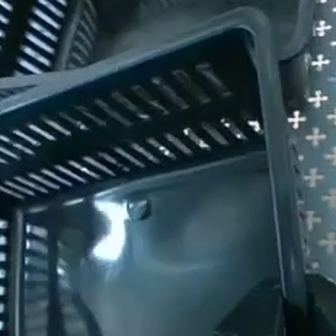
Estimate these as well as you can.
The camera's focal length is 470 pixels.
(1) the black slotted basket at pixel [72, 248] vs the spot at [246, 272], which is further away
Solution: The black slotted basket at pixel [72, 248]
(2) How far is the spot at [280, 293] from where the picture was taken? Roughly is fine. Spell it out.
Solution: Nine centimetres
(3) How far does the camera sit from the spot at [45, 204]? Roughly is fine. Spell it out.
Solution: Twenty-one centimetres
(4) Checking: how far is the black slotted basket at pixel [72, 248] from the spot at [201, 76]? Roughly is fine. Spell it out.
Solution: Ten centimetres
